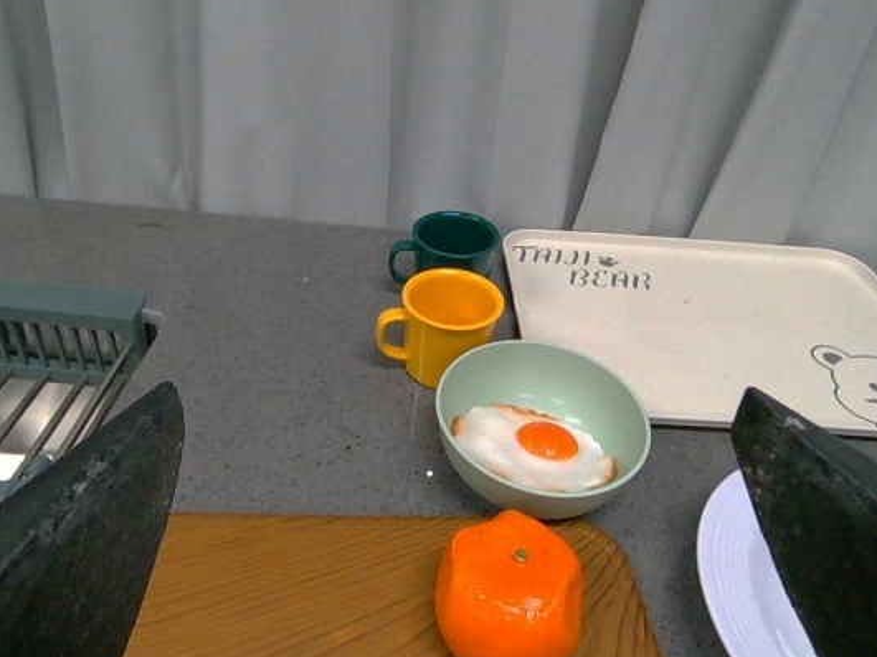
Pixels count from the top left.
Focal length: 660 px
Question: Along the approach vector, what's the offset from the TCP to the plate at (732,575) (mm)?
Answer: Along the gripper's pointing direction, the plate at (732,575) lies ahead of the fingertips by 148 mm.

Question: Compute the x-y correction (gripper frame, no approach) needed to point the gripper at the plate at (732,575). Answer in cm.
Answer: Aligning the claw with the plate at (732,575) in the tool frame takes 17.3 cm to the right and 24.4 cm down.

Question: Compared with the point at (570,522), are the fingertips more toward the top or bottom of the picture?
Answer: The fingertips are nearer the top of the picture than the point at (570,522).

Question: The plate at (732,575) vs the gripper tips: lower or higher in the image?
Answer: The plate at (732,575) is lower in the image.

